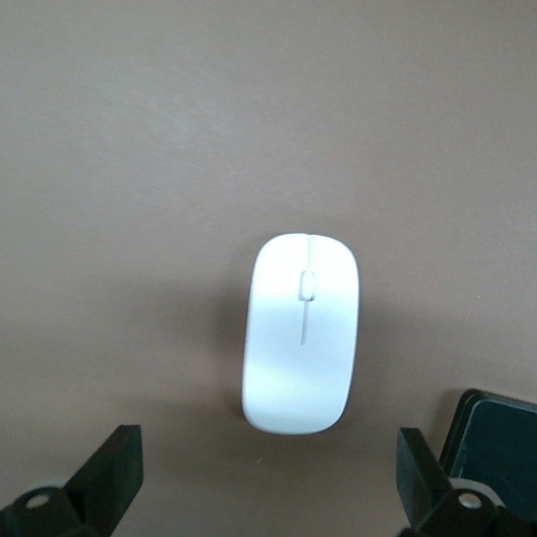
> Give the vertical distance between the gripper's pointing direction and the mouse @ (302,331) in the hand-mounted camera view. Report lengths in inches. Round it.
1 inch up.
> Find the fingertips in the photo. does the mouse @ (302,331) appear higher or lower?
In the photo, the mouse @ (302,331) appears higher than the fingertips.
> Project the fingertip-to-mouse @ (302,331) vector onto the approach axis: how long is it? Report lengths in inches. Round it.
3 inches.
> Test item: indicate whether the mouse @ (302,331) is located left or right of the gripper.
Right.
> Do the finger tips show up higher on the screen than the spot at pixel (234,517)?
Yes.
